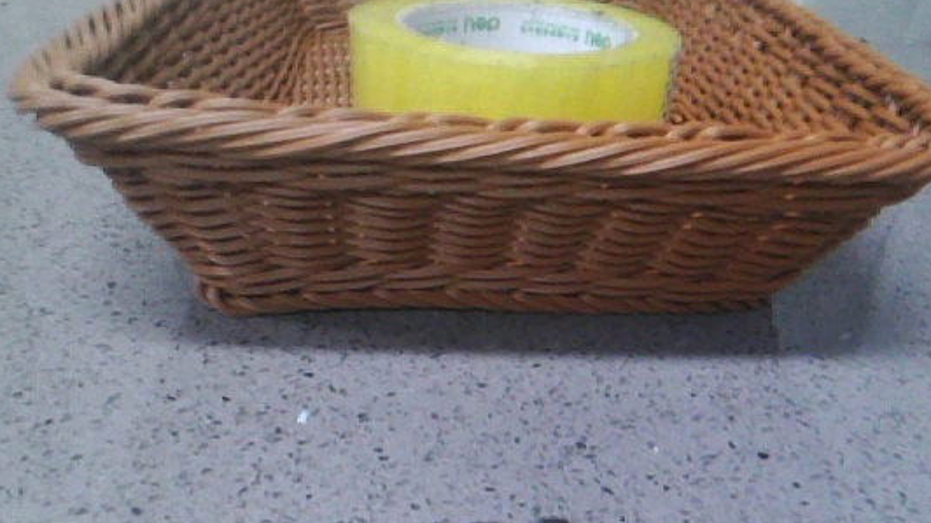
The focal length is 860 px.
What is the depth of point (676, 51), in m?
0.276
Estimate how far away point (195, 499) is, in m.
0.188
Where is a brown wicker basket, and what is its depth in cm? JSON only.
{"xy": [483, 195], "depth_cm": 20.8}
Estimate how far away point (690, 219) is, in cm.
22.3
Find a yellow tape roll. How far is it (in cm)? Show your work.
Location: (511, 58)
Edge pixels: (351, 53), (675, 61)
Size in the image = √((675 - 351)² + (61 - 53)²) = 324 px
True size ≈ 10.2 cm
Distance from the camera = focal length × true size / size in the image = 860 × 10.2 / 324 = 27.1 cm
